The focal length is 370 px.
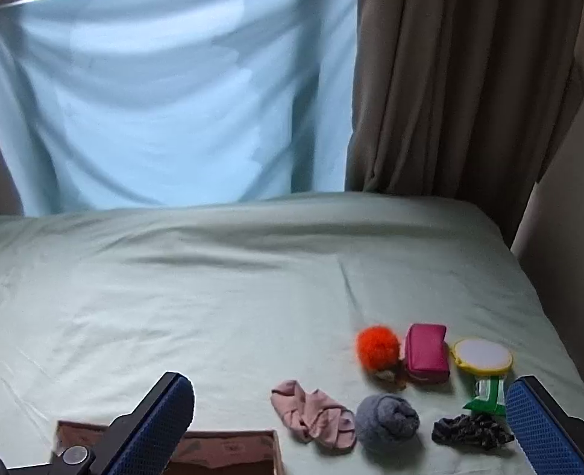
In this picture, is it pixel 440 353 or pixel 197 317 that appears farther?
pixel 197 317

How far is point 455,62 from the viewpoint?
0.733 metres

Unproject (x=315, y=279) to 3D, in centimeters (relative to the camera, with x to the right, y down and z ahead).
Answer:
(4.6, 8.2, 72.3)

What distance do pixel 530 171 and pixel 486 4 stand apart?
44.3 cm

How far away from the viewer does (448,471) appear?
407mm

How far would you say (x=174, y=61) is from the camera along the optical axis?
873 millimetres

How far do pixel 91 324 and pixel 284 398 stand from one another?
16.01 inches

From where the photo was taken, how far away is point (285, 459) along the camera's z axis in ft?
1.454

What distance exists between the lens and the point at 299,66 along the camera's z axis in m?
0.908

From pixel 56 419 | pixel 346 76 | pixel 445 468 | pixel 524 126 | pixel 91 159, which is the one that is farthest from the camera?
pixel 91 159

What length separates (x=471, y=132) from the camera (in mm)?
837

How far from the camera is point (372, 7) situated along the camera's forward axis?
2.113ft

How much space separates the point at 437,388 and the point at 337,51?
82.2 centimetres

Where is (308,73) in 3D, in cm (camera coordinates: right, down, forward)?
(3.1, -43.6, 92.0)

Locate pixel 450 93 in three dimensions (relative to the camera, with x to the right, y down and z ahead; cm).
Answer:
(36.1, -35.2, 78.2)

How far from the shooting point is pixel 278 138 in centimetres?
103.4

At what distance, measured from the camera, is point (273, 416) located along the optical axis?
0.500 m

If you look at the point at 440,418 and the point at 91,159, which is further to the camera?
the point at 91,159

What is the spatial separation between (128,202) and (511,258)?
111.9 cm

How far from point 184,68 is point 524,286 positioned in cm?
98.3

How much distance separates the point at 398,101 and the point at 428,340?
0.500m

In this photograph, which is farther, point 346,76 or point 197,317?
point 346,76

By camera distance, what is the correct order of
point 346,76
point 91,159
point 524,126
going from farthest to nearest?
point 91,159, point 346,76, point 524,126
